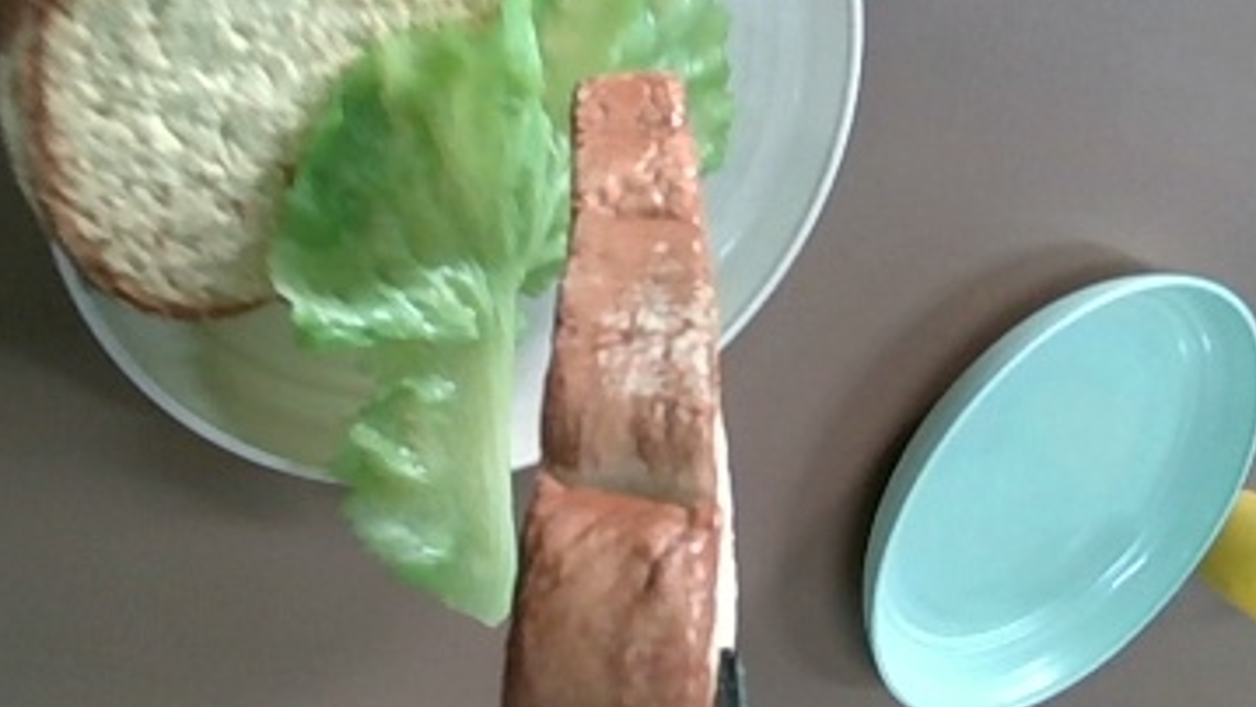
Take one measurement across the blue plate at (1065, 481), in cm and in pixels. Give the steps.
Actual size ≈ 19.4 cm
Edge pixels: (883, 671), (1245, 310)
Size in pixels = √((1245 - 883)² + (671 - 310)²) = 511 px
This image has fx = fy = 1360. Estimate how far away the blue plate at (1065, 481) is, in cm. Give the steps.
Depth = focal length × actual size / size in pixels = 1360 × 19.4 / 511 = 51.6 cm
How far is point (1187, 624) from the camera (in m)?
0.664
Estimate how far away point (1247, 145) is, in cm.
52.1
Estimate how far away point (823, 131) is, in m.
0.371
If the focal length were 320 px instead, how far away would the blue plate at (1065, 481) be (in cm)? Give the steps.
Depth = focal length × actual size / size in pixels = 320 × 19.4 / 511 = 12.1 cm
